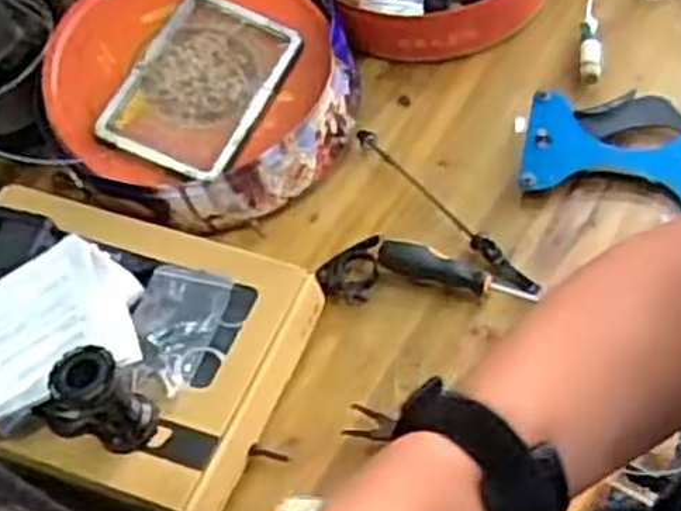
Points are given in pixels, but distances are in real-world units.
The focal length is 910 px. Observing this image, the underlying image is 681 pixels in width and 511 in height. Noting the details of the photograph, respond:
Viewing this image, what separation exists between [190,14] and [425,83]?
0.247m

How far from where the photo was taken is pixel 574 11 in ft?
3.355

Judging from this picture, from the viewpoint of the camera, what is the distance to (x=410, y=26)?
0.953 m

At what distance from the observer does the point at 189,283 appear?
79.8 cm

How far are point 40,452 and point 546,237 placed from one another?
465 mm

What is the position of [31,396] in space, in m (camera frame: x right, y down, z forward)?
(-0.226, 0.105, 0.726)

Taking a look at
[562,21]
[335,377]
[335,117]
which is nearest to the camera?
[335,377]

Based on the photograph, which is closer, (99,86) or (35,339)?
(35,339)

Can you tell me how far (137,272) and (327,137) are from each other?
8.59 inches

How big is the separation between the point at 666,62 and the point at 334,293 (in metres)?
0.434

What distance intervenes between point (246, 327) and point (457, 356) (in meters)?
0.184

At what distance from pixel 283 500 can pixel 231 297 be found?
0.569ft

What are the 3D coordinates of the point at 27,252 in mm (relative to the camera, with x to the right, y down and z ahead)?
(-266, -2, 844)

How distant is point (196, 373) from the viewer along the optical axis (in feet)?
2.610

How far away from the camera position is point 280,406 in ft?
2.596

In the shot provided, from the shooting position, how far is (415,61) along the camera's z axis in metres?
0.988

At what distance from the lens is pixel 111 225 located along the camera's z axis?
86.3 centimetres

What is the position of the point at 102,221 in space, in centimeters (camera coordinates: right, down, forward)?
(-20.9, -3.0, 86.4)

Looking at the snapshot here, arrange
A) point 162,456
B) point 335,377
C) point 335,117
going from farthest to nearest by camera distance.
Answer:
point 335,117 > point 335,377 > point 162,456

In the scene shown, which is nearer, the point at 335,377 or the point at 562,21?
the point at 335,377

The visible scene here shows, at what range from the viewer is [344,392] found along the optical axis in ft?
2.635

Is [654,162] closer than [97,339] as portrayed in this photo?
No

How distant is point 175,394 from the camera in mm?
748
